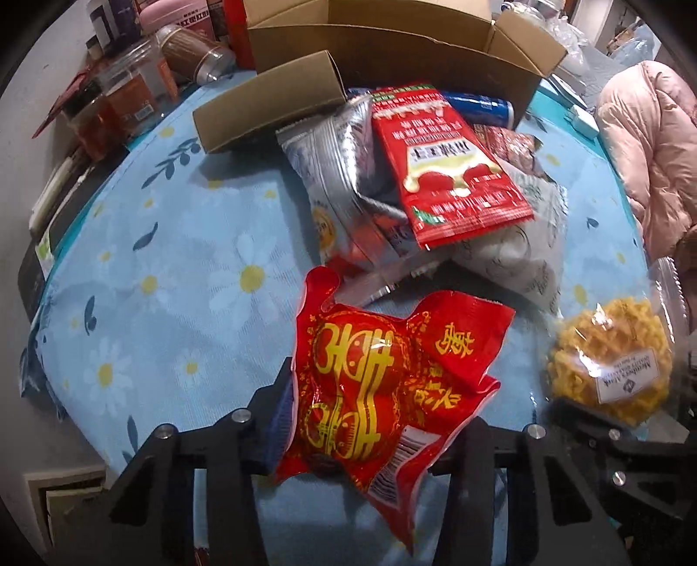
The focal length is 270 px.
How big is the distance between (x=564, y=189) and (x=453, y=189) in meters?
0.10

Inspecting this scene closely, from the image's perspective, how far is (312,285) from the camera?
4.36 inches

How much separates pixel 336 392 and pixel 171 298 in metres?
0.11

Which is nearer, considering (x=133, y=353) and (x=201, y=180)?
(x=133, y=353)

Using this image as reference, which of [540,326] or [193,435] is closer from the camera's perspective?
[193,435]

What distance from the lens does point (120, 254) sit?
140 millimetres

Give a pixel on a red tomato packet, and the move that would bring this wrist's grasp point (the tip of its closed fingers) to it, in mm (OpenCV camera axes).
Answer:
(444, 165), offset (46, -96, -20)

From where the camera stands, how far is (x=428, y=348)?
0.09 metres

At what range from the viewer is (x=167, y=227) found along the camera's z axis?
0.15 m

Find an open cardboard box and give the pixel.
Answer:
(392, 47)

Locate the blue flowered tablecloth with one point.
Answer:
(183, 270)

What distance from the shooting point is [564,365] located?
0.340ft

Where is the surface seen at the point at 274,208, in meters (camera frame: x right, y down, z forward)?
(-0.045, -0.053, 0.153)

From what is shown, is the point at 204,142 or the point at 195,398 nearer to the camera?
the point at 195,398

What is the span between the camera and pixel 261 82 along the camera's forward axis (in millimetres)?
118

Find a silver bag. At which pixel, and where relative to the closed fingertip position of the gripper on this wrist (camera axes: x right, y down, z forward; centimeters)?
[335,173], offset (-0.5, -8.8, -2.1)

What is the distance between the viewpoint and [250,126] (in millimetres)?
135

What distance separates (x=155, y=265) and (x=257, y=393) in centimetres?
11.6

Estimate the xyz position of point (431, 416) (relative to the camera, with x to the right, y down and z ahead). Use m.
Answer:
(0.026, 0.038, 0.073)

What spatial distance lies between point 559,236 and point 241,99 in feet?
0.66

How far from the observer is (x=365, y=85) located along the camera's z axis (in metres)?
0.16
